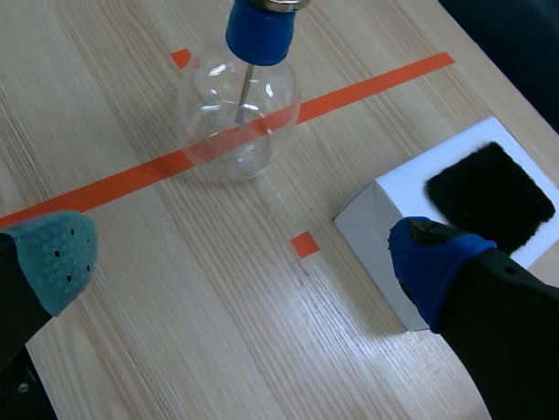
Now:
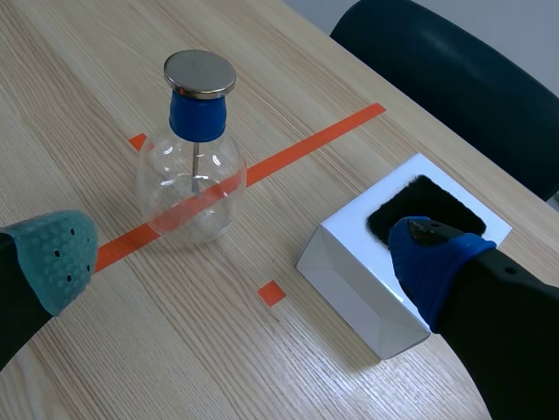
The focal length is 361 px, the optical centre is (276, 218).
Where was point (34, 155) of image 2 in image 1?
[67, 56]
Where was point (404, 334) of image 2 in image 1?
hidden
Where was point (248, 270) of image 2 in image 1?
[283, 216]
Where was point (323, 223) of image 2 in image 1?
[377, 179]
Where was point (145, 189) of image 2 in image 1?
[183, 112]
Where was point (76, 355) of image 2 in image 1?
[98, 277]
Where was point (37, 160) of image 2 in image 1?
[69, 62]
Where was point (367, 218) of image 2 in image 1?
[426, 182]
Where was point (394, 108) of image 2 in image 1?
[464, 61]
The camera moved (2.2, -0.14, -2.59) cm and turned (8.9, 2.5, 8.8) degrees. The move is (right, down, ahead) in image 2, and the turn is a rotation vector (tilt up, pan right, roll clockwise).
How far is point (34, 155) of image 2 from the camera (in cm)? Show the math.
Same point in image 1: (67, 56)
Lens distortion: small
With the camera's turn undone = (67, 56) rotated by (-8.9, -2.5, -8.8) degrees = (38, 149)
Parallax in y = 149 − 155 = -6 px, too small to triangulate
Depth ≈ 35.0 cm
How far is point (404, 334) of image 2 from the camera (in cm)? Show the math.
Same point in image 1: hidden, so can't triangulate
Depth ≈ 27.3 cm
